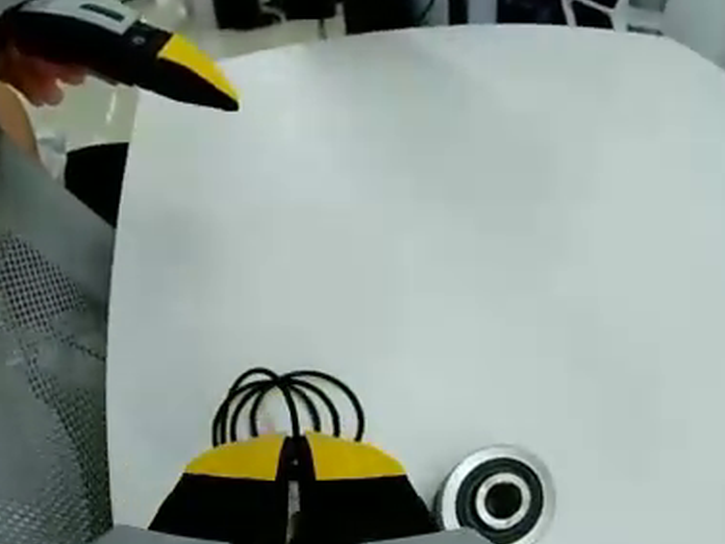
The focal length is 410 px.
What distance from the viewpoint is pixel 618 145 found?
291 mm

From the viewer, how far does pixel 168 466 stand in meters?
0.136

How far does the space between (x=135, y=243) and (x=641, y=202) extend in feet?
1.122

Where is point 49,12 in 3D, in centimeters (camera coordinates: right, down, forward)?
(-14.3, -12.1, 11.8)

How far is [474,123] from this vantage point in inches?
11.99

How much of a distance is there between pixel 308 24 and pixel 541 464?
3366mm

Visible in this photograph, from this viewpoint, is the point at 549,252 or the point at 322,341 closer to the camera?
the point at 322,341

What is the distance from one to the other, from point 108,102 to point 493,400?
2661mm

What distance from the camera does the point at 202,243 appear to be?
0.716ft

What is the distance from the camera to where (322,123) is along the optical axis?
0.304m

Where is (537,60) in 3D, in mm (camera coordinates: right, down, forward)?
(228, -250, 421)

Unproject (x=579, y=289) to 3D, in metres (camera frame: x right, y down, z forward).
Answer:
(0.116, 0.012, 0.195)

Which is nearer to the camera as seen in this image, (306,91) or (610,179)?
(610,179)

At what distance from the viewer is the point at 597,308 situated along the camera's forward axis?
18.6 centimetres

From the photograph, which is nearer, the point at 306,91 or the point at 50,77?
the point at 50,77

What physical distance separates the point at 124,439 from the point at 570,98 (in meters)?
0.447

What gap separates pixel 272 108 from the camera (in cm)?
32.7

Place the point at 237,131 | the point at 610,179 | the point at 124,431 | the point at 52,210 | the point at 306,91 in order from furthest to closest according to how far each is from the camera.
the point at 306,91
the point at 237,131
the point at 610,179
the point at 52,210
the point at 124,431

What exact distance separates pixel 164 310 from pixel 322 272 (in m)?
0.083

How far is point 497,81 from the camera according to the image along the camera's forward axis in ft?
1.204

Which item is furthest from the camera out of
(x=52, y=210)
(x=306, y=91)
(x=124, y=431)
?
(x=306, y=91)

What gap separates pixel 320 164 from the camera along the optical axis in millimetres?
267

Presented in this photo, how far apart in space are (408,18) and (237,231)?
2.094 meters
